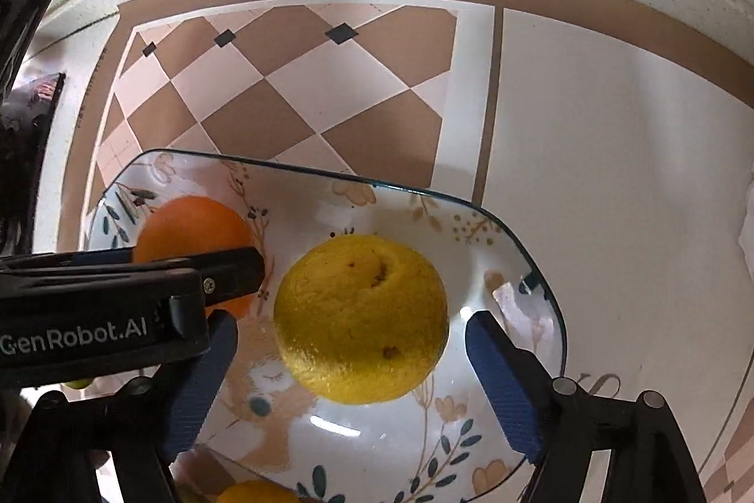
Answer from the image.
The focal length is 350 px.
**Question:** Is the yellow lemon less broad than 10 centimeters?
A. Yes B. No
**Answer:** A

**Question:** Select right or left: which way should the orange at <189, 228> move to be centred horizontally in this photo?
A. right B. left
**Answer:** A

**Question:** With the orange at <189, 228> as the reference, is the yellow lemon to its left or right in the image?
A. right B. left
**Answer:** A

**Question:** Vertical direction only, in the image: which way is the orange at <189, 228> from the yellow lemon, up or down?
A. down B. up
**Answer:** B

